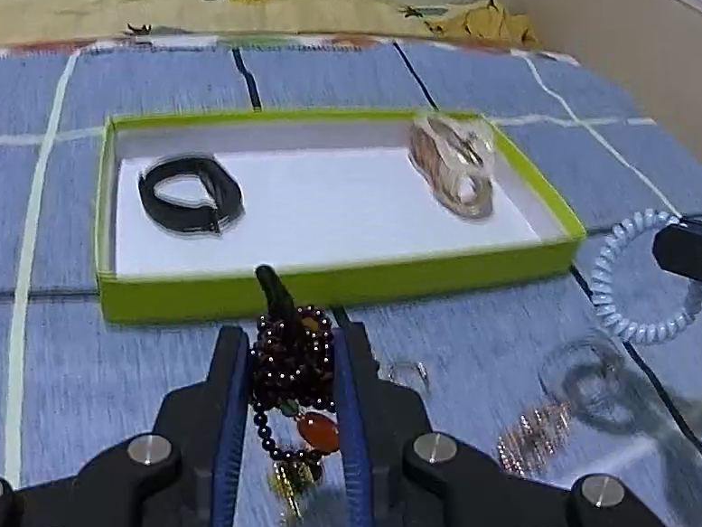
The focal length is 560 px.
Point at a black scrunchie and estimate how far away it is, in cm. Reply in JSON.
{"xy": [183, 218], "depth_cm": 31.1}
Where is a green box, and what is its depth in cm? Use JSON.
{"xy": [364, 174], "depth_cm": 38.5}
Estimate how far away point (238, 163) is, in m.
0.379
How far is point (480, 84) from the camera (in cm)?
53.0
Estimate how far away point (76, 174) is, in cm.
35.1
